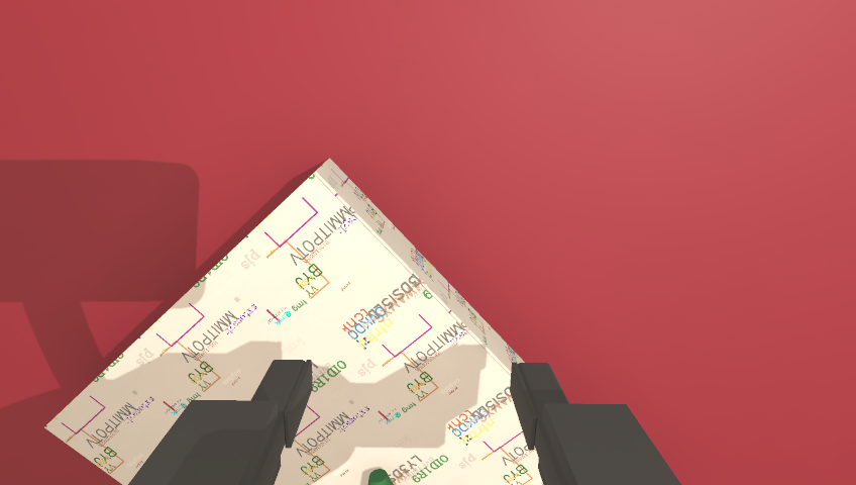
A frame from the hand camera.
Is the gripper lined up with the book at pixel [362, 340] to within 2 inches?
Yes.
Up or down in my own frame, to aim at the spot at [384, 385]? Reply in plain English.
Per the wrist feed, pointing the jaws at the spot at [384, 385] needs a move down.
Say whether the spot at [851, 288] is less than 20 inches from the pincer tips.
Yes.
